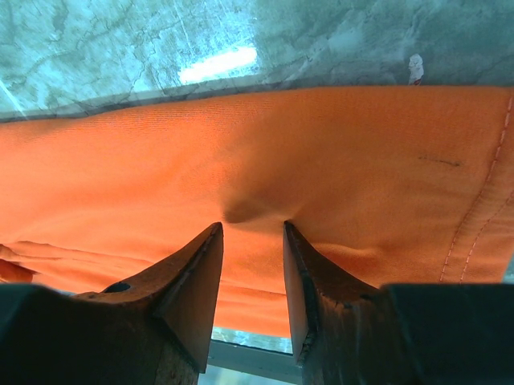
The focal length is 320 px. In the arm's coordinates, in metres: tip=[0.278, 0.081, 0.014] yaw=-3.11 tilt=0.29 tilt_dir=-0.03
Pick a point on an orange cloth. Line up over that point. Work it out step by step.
Orange cloth: pixel (393, 176)
Going straight down, the gripper lands at: (255, 222)
Error right in the picture ≈ 0.051 m
Error up in the picture ≈ 0.044 m
Picture right, in the arm's axes = (cos(yaw), sin(yaw)) = (cos(-3.11), sin(-3.11)) = (-1.000, -0.032)
Picture up, in the arm's axes = (-sin(yaw), cos(yaw)) = (0.032, -1.000)
Move = error right × picture right + error up × picture up = 0.051 × (-1.000, -0.032) + 0.044 × (0.032, -1.000) = (-0.050, -0.046) m
New position = tip + move = (0.278, 0.081) + (-0.050, -0.046) = (0.228, 0.035) m
Distance to move = √((-0.050)² + (-0.046)²) = 0.068 m
Lined up before moving (within 0.02 m)? 0.068 ≥ 0.02, so no
